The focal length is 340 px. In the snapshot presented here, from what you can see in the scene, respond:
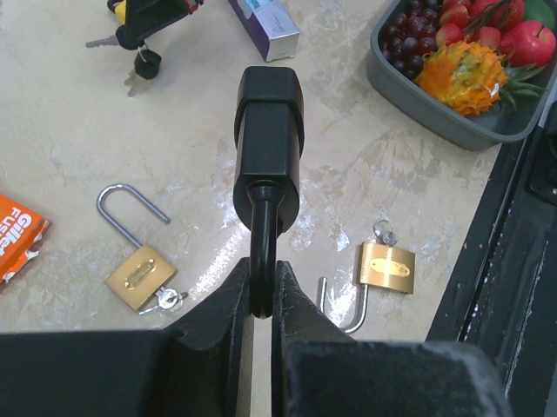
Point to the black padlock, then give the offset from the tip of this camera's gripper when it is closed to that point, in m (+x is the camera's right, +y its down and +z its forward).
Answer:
(268, 130), offset (0.003, -0.052, -0.031)

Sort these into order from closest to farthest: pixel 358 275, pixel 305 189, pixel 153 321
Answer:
pixel 153 321 < pixel 358 275 < pixel 305 189

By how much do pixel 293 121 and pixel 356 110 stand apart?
0.389 m

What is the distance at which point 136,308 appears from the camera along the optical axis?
0.335 metres

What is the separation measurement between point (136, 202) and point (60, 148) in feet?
0.368

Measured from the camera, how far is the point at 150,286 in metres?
0.344

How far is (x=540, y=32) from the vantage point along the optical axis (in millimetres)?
505

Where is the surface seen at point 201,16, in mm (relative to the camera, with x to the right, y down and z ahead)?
(-121, -287, 493)

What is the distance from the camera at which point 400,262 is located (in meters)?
0.399

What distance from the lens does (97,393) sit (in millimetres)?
30

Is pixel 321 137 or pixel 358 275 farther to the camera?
pixel 321 137

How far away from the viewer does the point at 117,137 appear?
0.407m

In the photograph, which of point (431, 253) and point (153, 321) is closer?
point (153, 321)

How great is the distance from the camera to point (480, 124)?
507mm

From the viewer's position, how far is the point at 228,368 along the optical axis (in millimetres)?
66

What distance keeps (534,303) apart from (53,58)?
2.249 ft

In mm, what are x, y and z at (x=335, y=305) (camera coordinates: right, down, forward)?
(59, 107, 386)

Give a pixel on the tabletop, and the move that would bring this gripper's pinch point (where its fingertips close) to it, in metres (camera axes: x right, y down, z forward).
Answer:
[70,156], offset (-0.240, -0.088, 0.241)

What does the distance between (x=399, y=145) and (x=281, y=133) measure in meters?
0.400
